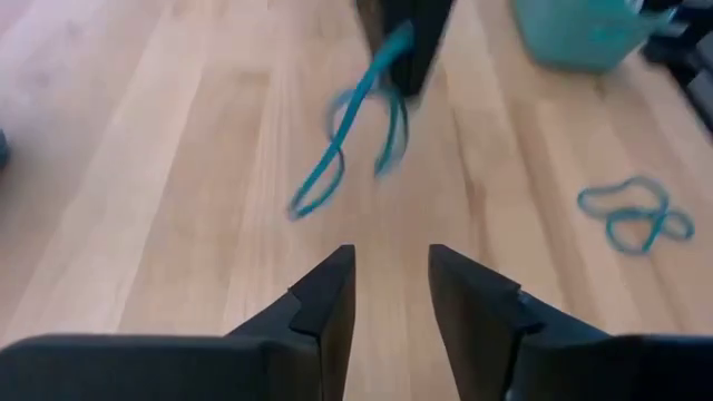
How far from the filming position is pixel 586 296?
0.21 metres

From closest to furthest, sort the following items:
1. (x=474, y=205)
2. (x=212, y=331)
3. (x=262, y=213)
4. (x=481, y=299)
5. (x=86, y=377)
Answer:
(x=86, y=377), (x=481, y=299), (x=212, y=331), (x=262, y=213), (x=474, y=205)

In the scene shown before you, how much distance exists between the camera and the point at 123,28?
27.7cm

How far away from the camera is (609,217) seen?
0.25 meters

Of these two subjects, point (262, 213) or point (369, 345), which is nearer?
point (369, 345)

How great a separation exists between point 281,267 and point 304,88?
142 millimetres

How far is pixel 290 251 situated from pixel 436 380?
0.10 m

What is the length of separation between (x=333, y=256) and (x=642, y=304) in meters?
0.22

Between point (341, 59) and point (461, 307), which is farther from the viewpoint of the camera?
point (341, 59)

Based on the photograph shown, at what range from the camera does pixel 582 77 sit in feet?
1.07

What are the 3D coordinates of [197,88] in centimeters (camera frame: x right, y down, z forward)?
(-11.5, -8.2, 25.5)

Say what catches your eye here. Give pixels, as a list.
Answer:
- thin teal-blue rubber band (339, 156)

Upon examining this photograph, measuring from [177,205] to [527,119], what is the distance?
261mm

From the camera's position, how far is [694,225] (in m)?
0.25

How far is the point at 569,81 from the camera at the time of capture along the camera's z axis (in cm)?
32.2

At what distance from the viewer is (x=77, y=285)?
0.18m

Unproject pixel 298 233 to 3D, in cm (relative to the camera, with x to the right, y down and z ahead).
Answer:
(-3.5, 1.7, 20.7)

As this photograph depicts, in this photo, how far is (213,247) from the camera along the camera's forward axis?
0.642 ft
